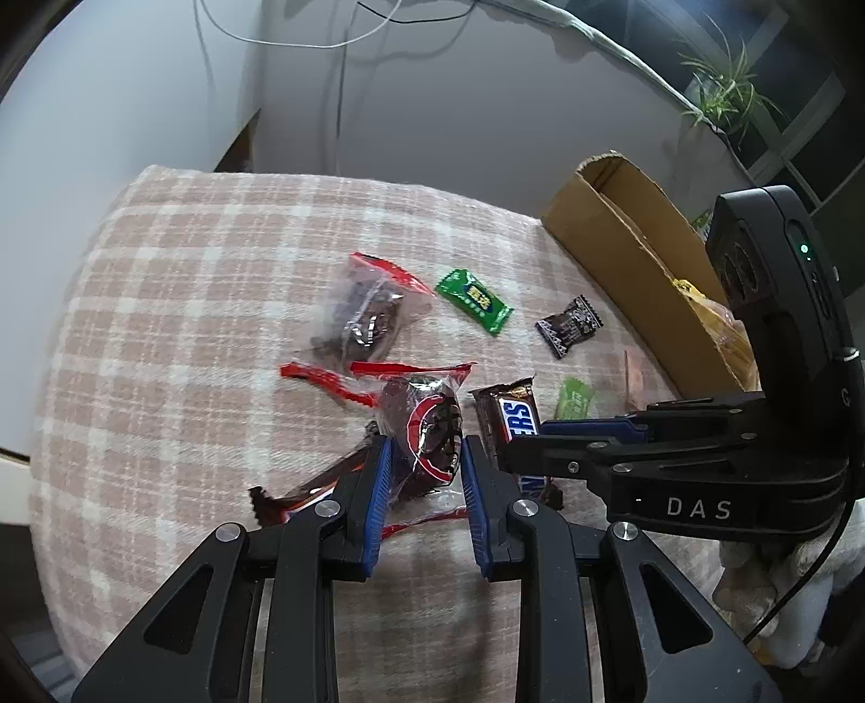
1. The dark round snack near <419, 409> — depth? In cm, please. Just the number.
11.2
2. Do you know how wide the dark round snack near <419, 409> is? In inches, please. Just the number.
0.9
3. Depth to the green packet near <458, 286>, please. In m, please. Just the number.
0.193
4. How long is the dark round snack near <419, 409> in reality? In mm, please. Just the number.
41
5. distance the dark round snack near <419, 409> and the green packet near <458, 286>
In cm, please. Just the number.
10.3
